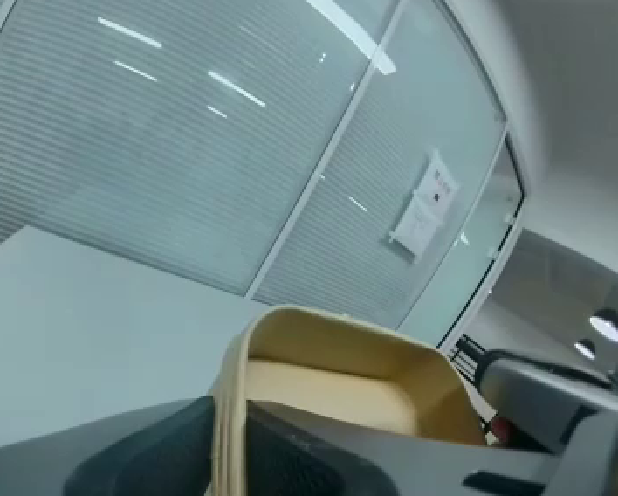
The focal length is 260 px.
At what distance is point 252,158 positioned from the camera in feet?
2.68

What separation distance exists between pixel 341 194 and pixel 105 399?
994 millimetres

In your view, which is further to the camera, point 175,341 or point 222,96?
point 222,96

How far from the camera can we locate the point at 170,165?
0.68 metres

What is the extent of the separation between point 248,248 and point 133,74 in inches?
25.92

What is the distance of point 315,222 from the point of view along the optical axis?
41.00 inches

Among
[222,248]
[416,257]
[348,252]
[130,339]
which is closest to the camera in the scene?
[130,339]

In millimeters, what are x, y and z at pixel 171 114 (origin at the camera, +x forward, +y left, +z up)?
(634, 356, 390)

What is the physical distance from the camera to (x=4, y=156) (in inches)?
15.05

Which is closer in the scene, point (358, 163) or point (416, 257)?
point (358, 163)

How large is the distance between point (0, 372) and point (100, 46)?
0.79 metres

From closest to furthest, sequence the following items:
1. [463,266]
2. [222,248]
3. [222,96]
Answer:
1. [222,96]
2. [222,248]
3. [463,266]

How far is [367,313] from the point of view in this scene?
4.733ft

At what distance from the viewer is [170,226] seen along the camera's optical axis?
73.4 centimetres

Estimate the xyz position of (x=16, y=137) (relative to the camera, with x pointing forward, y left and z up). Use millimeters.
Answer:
(393, 727, 335)

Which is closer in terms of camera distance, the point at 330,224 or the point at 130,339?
the point at 130,339

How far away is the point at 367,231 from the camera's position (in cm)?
121.1

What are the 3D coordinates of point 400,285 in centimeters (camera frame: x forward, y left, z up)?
(150.7, -51.2, -19.9)

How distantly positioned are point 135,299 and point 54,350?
10.60 inches

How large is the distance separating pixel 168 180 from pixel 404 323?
158.0 centimetres

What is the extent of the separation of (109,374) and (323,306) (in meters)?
1.02

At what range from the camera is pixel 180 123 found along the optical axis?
2.151ft

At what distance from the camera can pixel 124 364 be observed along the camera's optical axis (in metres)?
0.34
